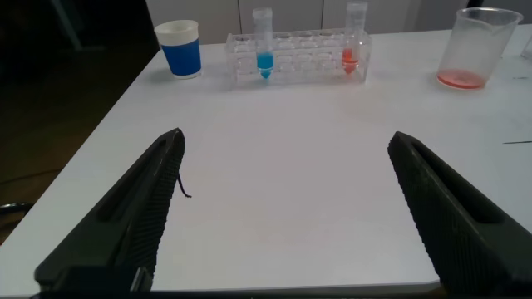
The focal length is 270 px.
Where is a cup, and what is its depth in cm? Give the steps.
Location: (178, 36)
Edge pixels: (175, 21), (180, 78)
Size in pixels = √((180 - 175)² + (78 - 21)²) = 57 px
Actual size ≈ 10.5 cm
Depth = focal length × actual size / size in pixels = 270 × 10.5 / 57 = 49.7 cm
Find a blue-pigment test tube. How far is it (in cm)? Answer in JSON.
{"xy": [263, 13], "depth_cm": 41.5}
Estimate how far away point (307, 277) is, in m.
0.22
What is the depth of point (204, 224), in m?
0.27
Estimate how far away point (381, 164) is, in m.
0.31
